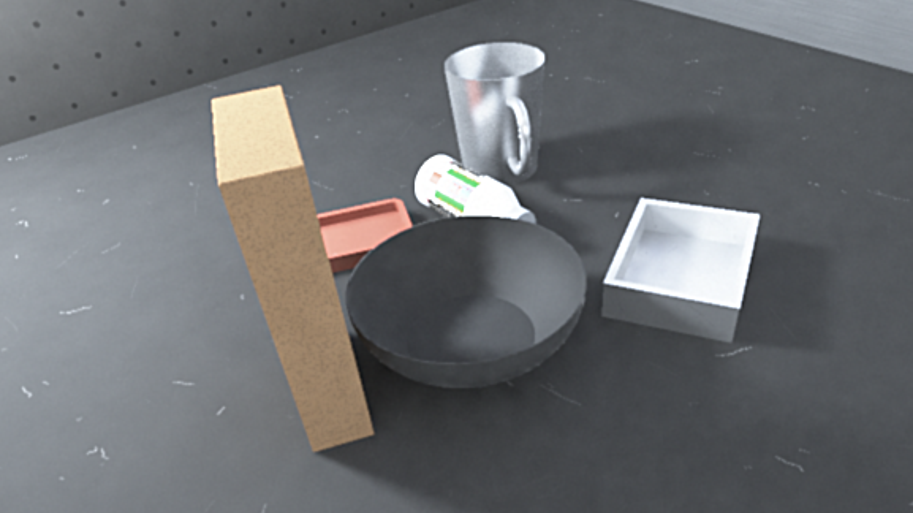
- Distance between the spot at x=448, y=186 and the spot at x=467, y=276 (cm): 10.4
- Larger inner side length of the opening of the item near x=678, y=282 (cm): 11.3
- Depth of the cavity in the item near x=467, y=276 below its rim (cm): 5.5
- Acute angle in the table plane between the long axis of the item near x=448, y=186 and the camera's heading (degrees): 36
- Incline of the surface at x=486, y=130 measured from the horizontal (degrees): 85
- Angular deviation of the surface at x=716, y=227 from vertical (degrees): 0
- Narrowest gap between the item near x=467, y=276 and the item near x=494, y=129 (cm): 10.5
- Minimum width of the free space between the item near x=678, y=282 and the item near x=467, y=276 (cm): 2.2
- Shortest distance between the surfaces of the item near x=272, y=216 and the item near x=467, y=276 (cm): 0.4
